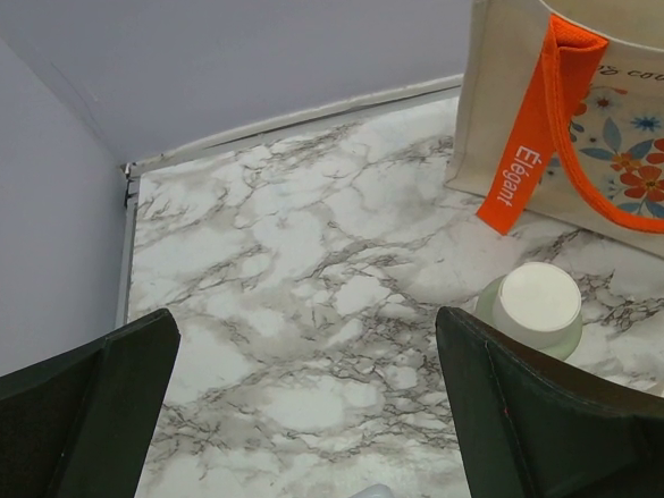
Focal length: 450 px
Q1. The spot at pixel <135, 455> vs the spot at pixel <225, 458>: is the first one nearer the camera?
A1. Yep.

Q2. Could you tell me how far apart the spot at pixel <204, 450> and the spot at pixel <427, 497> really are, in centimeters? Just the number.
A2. 20.7

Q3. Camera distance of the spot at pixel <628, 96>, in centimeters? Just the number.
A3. 33.0

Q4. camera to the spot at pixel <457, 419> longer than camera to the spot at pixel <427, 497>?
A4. Nope.

